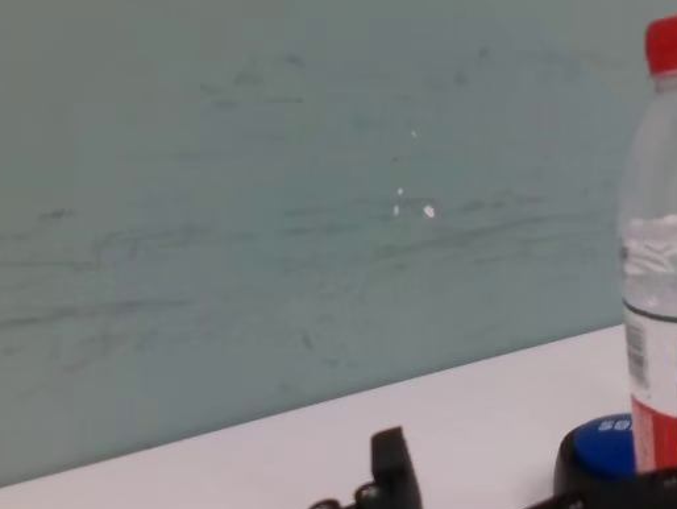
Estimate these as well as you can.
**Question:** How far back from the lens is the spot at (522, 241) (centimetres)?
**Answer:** 61.0 centimetres

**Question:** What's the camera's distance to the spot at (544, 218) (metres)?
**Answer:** 0.614 metres

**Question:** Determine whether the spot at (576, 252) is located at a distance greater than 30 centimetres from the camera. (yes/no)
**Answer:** Yes

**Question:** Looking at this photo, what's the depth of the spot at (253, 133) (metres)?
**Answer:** 0.527 metres

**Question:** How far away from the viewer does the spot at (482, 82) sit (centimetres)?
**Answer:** 57.8 centimetres

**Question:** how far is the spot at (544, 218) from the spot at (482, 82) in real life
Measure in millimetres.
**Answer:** 118 millimetres

